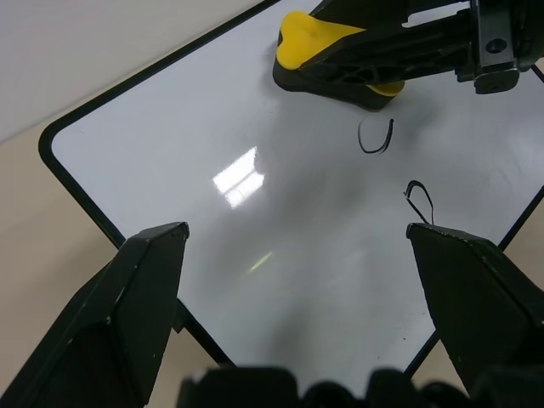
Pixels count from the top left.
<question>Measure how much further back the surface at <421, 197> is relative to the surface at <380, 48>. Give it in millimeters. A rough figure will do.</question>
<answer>My estimate is 51 millimeters.</answer>
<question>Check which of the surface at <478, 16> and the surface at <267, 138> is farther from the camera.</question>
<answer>The surface at <267, 138> is further.</answer>
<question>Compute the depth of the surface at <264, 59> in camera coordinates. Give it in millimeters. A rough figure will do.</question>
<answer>Its depth is about 181 millimeters.</answer>
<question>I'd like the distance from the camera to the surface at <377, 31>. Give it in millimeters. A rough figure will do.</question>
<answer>The surface at <377, 31> sits about 137 millimeters away.</answer>
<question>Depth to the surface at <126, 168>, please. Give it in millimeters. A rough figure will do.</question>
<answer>About 150 millimeters.</answer>
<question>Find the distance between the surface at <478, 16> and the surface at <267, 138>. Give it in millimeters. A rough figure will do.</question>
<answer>Close to 99 millimeters.</answer>
